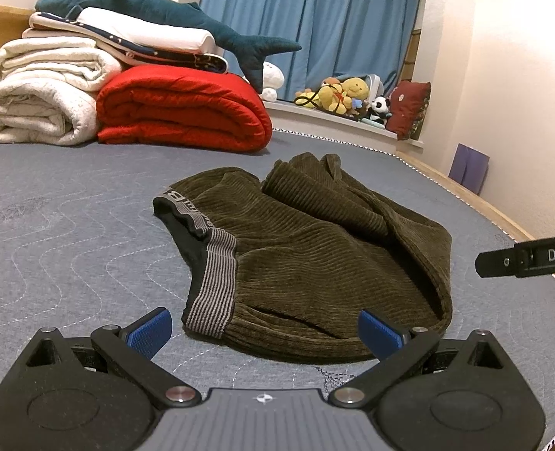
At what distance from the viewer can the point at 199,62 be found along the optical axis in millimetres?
873

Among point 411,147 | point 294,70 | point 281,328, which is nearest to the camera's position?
point 281,328

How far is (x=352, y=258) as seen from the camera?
1.327 feet

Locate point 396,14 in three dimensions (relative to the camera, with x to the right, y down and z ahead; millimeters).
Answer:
(960, -1703, 1699)

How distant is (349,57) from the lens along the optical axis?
188.0cm

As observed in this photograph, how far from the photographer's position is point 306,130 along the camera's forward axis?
1.476 metres

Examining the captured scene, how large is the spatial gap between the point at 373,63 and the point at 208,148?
170.3 centimetres

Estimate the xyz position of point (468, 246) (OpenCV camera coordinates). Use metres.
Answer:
(0.500, 0.045, 0.634)

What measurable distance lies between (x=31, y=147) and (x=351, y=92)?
163.0 centimetres

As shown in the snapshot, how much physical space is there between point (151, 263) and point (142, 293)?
0.059 meters

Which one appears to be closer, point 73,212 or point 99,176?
point 73,212

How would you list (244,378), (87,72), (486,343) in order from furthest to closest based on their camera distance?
1. (87,72)
2. (244,378)
3. (486,343)

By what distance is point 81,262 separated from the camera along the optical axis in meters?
0.315

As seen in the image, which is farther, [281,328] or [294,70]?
[294,70]

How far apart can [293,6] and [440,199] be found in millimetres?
1696

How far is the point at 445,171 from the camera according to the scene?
151.1 cm

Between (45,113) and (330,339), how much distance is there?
3.600ft

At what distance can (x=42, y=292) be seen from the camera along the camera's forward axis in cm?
24.9

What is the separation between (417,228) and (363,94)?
4.395 ft

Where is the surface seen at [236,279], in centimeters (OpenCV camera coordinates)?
(-4.7, 6.2, 32.7)

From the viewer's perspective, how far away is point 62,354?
6.3cm

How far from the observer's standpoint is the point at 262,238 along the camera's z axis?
0.429 meters

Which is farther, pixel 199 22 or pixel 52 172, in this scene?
pixel 199 22
